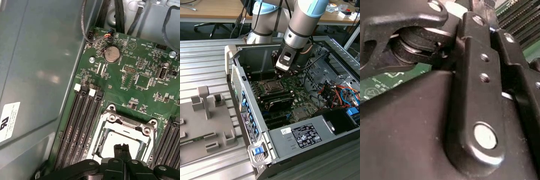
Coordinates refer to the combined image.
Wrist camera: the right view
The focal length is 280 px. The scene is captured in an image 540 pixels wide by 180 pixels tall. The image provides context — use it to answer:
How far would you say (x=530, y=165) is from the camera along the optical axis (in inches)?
3.16

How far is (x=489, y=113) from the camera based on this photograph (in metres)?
0.077

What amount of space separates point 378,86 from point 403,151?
17.8 cm

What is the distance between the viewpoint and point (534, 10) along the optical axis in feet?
0.636

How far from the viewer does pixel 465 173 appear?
68 mm

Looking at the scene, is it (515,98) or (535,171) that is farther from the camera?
(515,98)

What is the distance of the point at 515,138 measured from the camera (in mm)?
85

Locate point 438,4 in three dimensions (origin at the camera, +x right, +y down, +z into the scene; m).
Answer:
(-0.005, -0.036, 0.117)

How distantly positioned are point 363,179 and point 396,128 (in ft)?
0.050

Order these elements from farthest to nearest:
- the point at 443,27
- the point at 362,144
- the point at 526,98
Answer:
the point at 443,27 → the point at 526,98 → the point at 362,144

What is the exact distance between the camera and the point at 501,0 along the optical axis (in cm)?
18.7

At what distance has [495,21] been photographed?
5.60 inches

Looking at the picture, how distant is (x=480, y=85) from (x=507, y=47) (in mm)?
43

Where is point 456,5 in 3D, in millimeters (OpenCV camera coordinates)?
(3, -43, 139)

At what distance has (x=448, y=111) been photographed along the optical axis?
81 millimetres

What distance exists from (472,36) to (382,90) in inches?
5.63

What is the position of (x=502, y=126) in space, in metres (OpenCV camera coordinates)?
(0.014, 0.010, 0.076)

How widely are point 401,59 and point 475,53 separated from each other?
33 mm

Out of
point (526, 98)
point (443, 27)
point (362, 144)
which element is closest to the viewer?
point (362, 144)

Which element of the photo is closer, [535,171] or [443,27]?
[535,171]

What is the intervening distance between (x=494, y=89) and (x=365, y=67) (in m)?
0.047

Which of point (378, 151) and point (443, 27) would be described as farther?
point (443, 27)

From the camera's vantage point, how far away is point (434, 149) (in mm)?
69
